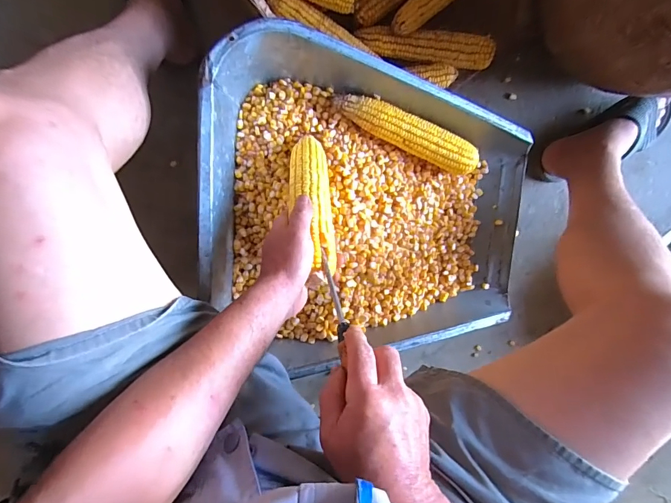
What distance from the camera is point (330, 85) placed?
1.774ft

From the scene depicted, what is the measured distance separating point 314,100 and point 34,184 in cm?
36.5

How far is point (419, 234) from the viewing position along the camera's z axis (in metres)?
0.592

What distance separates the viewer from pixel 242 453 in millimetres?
319

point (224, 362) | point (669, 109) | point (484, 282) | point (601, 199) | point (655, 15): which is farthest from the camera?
point (669, 109)

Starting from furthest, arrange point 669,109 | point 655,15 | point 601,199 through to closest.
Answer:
1. point 669,109
2. point 601,199
3. point 655,15

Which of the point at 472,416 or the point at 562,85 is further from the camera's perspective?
the point at 562,85

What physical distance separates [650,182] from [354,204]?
635 mm

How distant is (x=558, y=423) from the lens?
367 mm

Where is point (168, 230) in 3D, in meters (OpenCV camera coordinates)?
(-0.289, -0.036, 0.669)

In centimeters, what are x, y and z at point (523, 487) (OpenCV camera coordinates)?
(16.6, 20.8, 34.1)

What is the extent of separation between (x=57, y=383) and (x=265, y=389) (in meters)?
0.182

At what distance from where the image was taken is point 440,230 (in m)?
0.618

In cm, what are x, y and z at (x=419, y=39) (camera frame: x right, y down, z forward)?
(13.5, -34.3, 63.2)

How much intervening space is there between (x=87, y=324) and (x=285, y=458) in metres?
0.195

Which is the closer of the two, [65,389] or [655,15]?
[65,389]

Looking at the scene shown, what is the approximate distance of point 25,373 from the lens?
0.278 meters

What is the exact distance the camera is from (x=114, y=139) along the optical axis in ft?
1.234

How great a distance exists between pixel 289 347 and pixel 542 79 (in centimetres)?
65.2

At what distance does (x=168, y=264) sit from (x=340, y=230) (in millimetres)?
336

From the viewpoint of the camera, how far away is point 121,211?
34.3cm

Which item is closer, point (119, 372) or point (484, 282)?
point (119, 372)

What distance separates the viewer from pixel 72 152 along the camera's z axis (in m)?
0.293
